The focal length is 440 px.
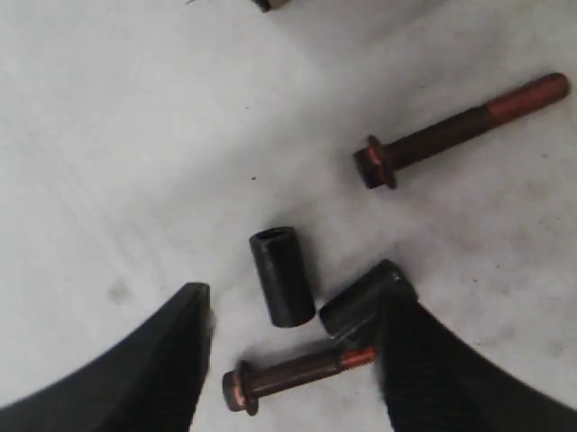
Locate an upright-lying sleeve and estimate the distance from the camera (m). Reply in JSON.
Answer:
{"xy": [281, 276], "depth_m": 0.161}

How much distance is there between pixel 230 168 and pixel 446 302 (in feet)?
0.33

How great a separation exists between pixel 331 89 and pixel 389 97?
0.84 inches

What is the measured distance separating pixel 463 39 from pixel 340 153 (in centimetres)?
5.8

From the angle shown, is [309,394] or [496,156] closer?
[496,156]

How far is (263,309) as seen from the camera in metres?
0.18

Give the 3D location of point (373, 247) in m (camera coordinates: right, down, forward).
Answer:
(0.033, 0.020, 0.173)

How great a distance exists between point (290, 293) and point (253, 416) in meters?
0.06

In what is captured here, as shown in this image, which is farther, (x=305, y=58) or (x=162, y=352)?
(x=305, y=58)

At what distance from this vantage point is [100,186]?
0.18 meters

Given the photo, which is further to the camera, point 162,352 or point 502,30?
point 502,30

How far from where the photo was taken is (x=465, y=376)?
2.92 inches

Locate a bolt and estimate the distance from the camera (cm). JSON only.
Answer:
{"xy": [293, 373], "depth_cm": 17.6}

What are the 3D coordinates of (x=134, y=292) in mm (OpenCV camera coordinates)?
(-64, 40, 186)

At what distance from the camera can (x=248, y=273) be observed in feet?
0.59

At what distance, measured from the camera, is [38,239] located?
0.609 feet

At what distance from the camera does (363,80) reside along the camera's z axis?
0.531ft

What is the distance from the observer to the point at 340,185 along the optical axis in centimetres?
17.0

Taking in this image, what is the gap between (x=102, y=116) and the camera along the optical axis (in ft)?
0.57
